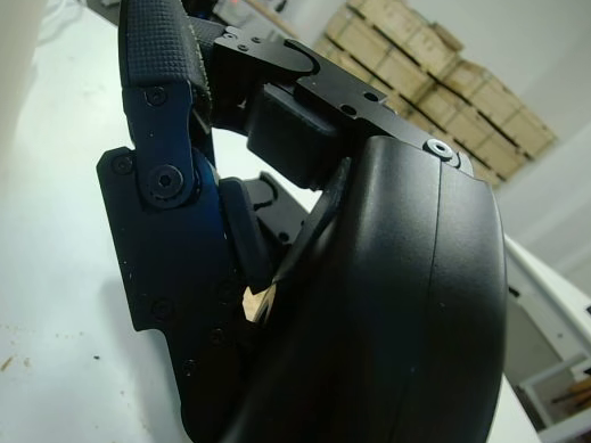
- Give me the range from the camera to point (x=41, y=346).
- Somewhere near 15.6cm.
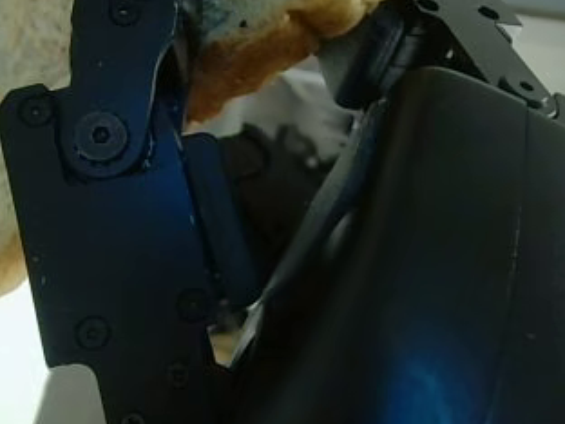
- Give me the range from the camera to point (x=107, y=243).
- Somewhere near 7.5cm.
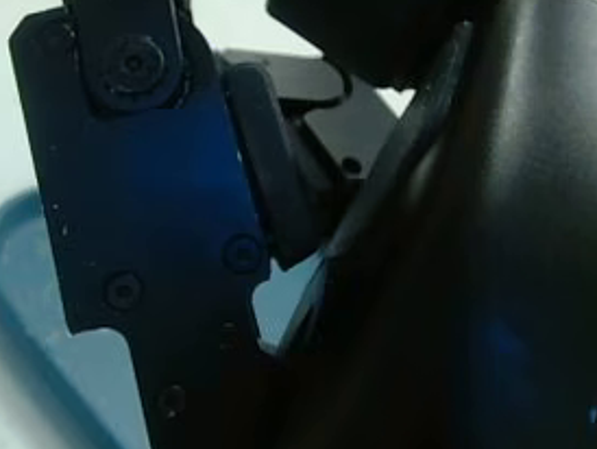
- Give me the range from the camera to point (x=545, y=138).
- Somewhere near 6.3cm.
